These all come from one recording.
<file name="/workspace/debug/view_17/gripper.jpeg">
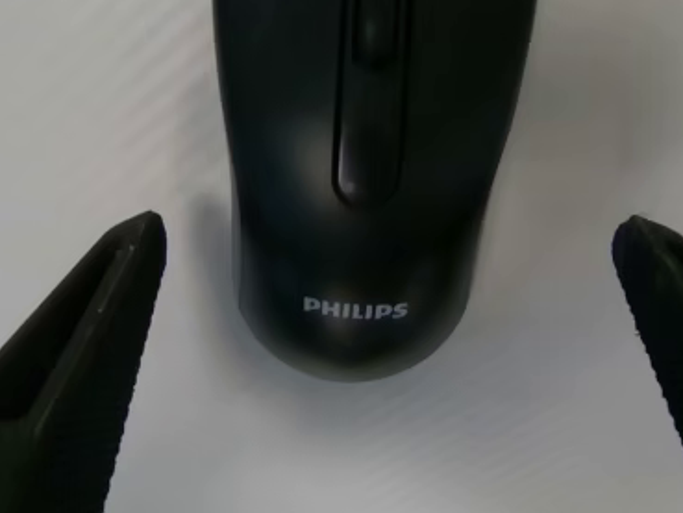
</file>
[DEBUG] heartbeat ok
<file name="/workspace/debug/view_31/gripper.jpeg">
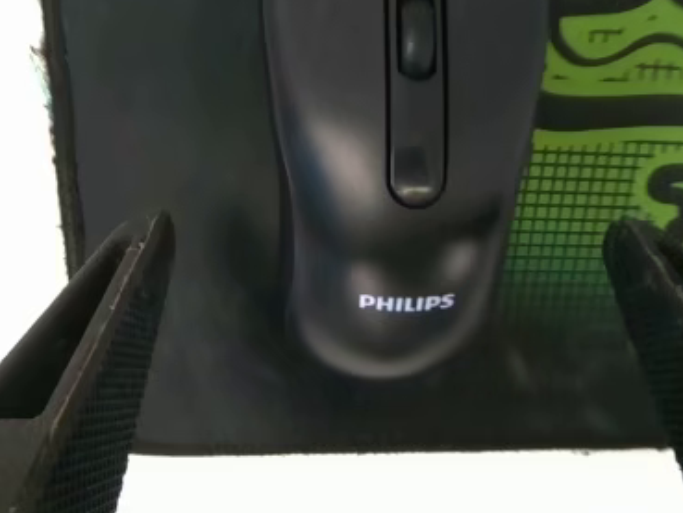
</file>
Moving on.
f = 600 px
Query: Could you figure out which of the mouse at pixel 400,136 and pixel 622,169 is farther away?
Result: Pixel 622,169 is the more distant one.
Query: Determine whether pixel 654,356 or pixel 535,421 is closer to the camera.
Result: Pixel 654,356 is nearer the lens.
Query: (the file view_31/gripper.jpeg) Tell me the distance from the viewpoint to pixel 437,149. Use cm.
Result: 10.9 cm.
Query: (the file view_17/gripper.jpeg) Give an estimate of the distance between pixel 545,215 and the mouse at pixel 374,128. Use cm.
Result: I get 6.1 cm.
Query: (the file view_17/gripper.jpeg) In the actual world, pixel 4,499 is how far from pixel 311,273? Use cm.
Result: Close to 6.3 cm.
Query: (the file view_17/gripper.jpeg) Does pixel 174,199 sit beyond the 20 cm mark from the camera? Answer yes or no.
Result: No
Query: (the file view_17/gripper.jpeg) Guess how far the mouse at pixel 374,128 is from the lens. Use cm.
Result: 10.5 cm or so.
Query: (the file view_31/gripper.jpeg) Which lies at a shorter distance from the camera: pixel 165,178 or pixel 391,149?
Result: Closer: pixel 391,149
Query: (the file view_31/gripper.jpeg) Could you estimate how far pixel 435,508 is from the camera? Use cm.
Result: Around 19.3 cm.
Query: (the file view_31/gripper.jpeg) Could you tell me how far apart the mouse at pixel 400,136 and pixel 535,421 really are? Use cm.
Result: Just about 11.5 cm.
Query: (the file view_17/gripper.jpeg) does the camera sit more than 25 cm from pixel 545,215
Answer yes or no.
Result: No
